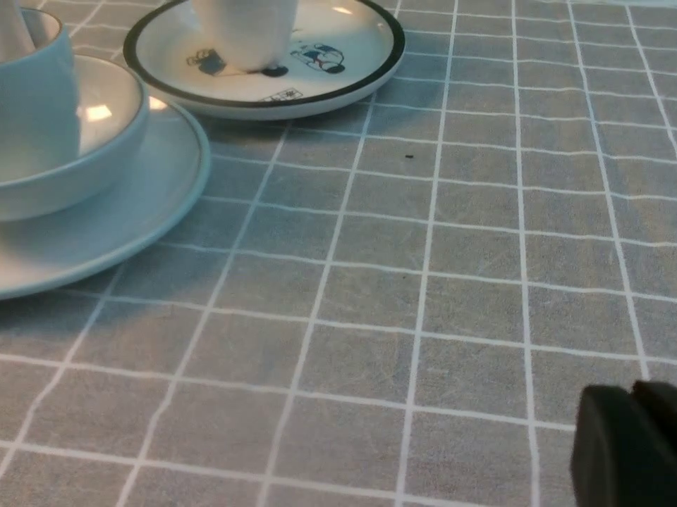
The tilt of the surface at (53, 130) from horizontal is 82 degrees.
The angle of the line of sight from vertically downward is 47 degrees.
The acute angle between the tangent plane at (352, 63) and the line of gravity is 80 degrees.
